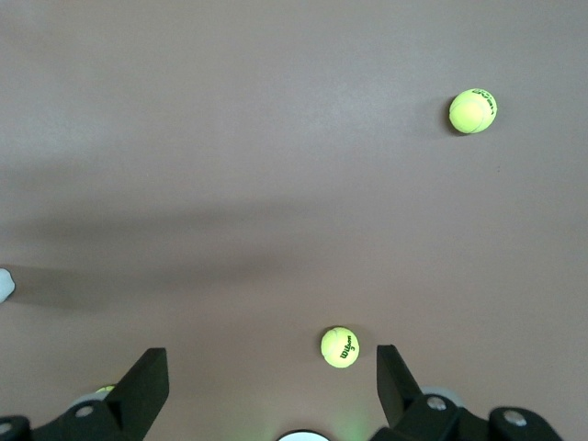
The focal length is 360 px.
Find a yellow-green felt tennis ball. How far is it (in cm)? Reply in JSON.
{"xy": [340, 347], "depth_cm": 60.9}
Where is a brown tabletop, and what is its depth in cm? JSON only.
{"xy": [276, 139], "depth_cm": 59.8}
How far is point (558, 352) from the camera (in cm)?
66.2
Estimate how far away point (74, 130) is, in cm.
60.4
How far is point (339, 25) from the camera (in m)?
0.558
